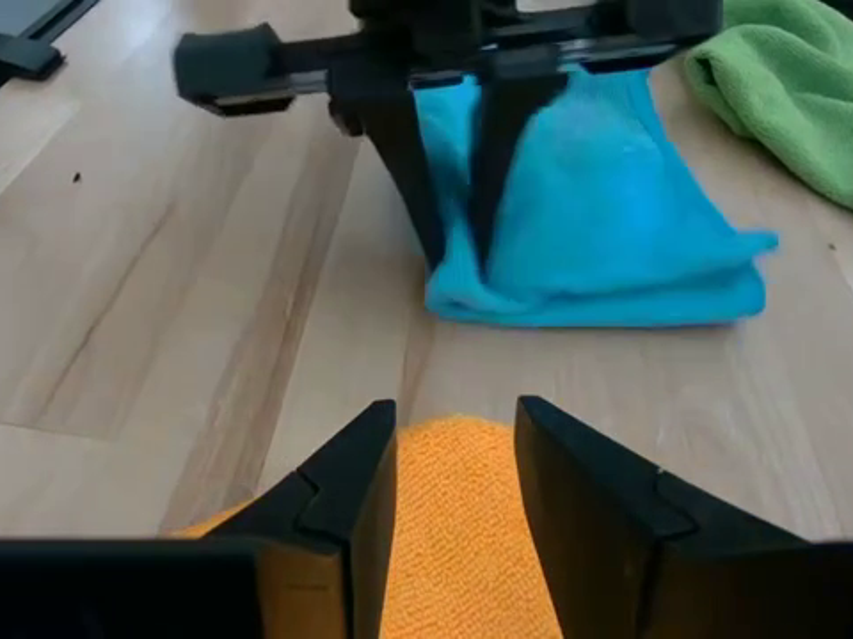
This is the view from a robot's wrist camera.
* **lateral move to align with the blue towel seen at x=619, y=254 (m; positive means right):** 0.078
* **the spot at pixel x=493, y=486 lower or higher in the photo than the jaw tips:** lower
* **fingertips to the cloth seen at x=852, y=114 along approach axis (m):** 0.237
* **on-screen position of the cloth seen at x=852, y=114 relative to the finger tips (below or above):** above
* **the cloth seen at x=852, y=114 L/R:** right
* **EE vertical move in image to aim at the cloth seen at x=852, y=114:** up
